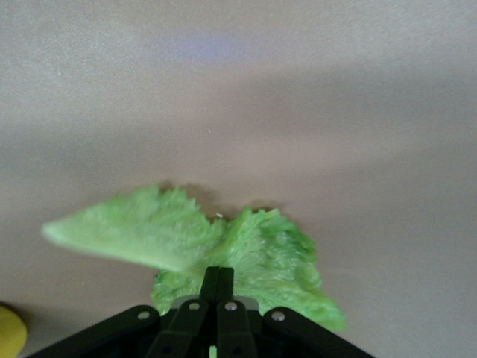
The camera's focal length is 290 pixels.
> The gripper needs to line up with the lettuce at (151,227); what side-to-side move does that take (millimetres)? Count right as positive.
-38
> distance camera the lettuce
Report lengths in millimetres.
160
